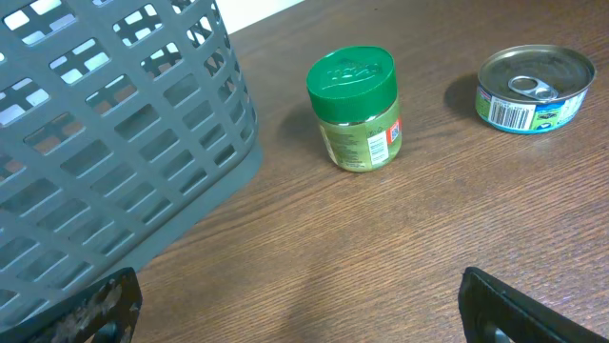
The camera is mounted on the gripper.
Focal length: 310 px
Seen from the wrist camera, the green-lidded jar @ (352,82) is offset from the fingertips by 3.5 cm to the right.
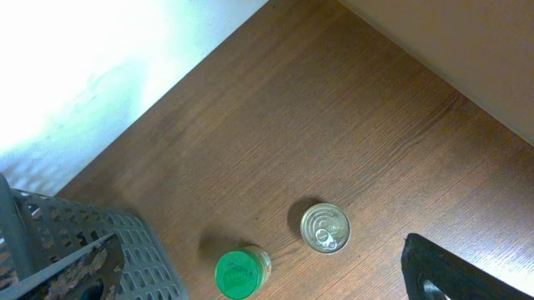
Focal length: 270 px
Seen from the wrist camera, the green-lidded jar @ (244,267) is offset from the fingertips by 3.0 cm to the left.
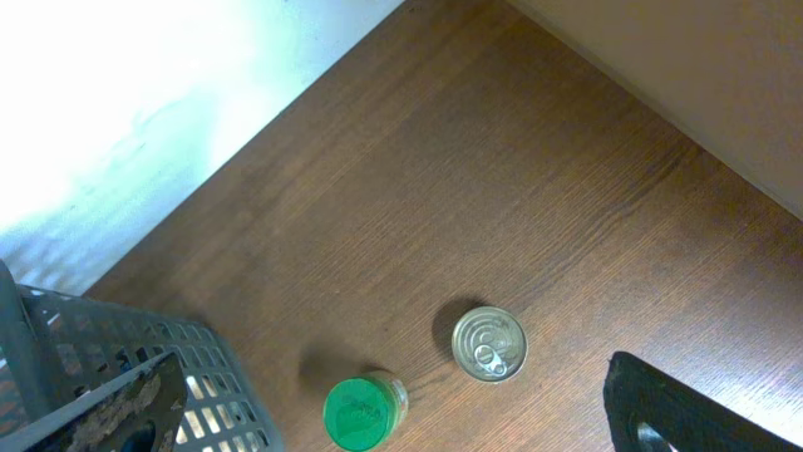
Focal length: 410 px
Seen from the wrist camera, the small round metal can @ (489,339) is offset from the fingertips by 9.2 cm to the right.
